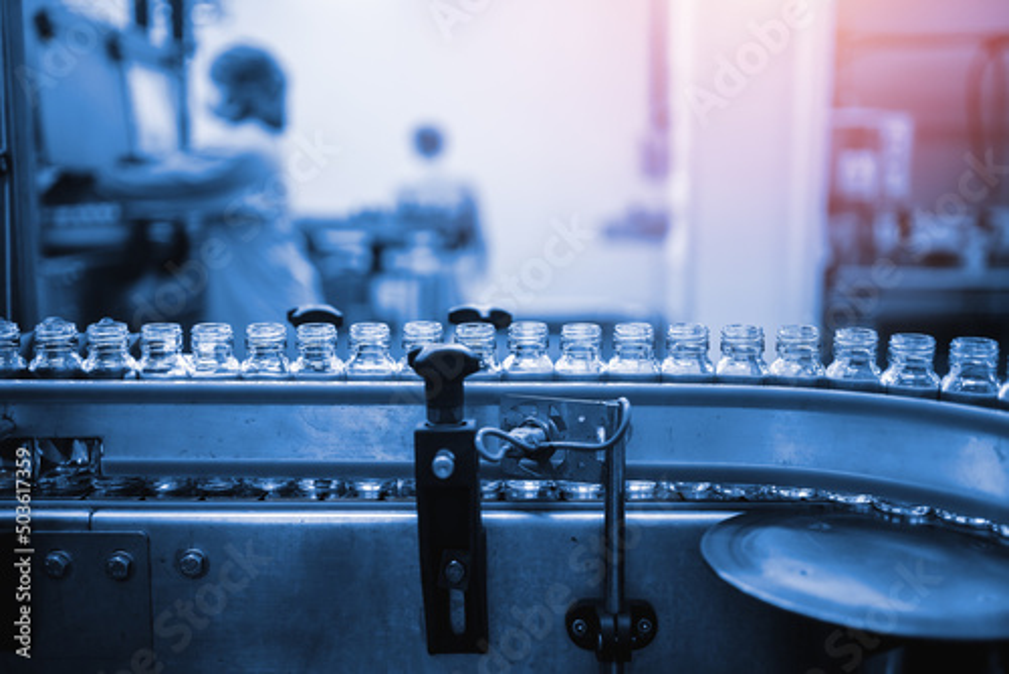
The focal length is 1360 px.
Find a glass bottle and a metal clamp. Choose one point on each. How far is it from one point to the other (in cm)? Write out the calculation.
Glass bottle: at (973, 372), depth ≈ 61.8 cm
Metal clamp: at (451, 507), depth ≈ 57.2 cm
Difference in the image plane ≈ 24.2 cm
Depth difference = 61.8 − 57.2 = 4.6 cm
Straight-line distance = √(difference in the image plane² + depth difference²) = √(24.2² + 4.6²) = 24.6 cm
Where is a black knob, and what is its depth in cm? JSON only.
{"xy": [442, 378], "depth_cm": 56.5}
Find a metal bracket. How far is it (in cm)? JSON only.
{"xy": [612, 628], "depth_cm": 60.6}
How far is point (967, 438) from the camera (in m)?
0.589
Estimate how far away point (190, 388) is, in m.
0.642
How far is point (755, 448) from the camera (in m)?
0.627
